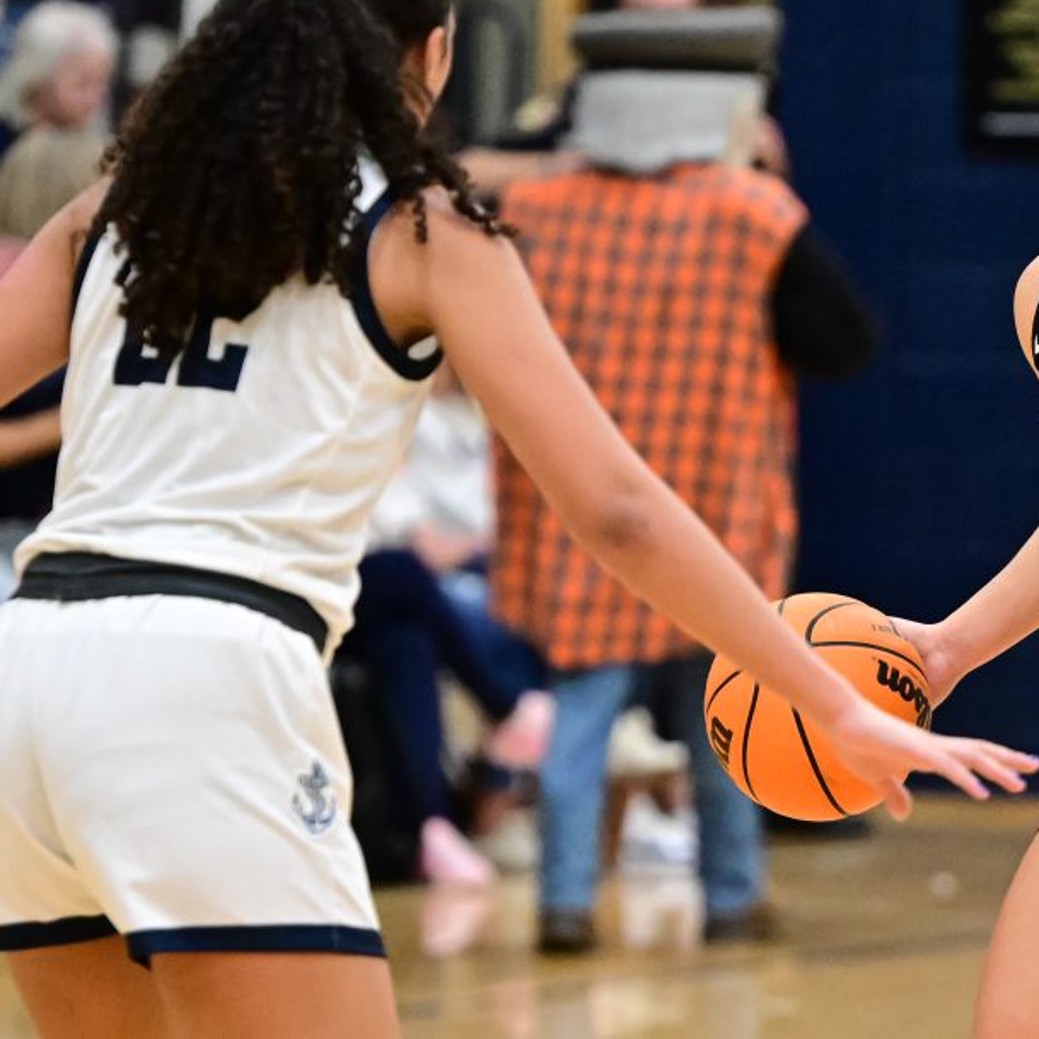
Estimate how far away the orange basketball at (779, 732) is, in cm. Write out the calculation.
Opposite edges: (819, 593), (819, 823)
True size: about 30.3 cm
Size in the image = 823 - 593 = 230 px
Focal length: about 5230 px
Distance = focal length * true size / size in the image = 5230 * 30.3 / 230 = 689.0 cm
